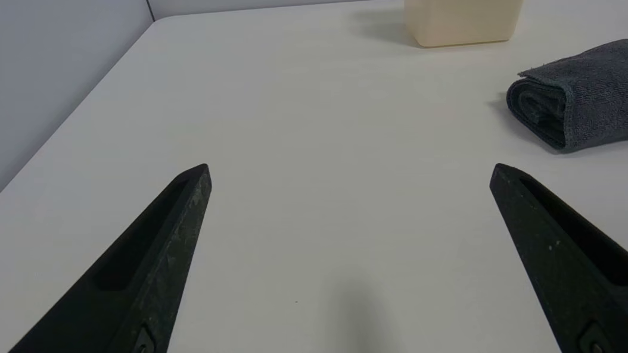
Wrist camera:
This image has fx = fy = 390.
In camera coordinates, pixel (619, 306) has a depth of 7 cm.
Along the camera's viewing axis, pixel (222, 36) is 51 cm out.
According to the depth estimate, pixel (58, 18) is 38 cm from the camera.
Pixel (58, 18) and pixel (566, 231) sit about 46 cm from each other.
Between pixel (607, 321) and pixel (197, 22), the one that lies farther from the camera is pixel (197, 22).
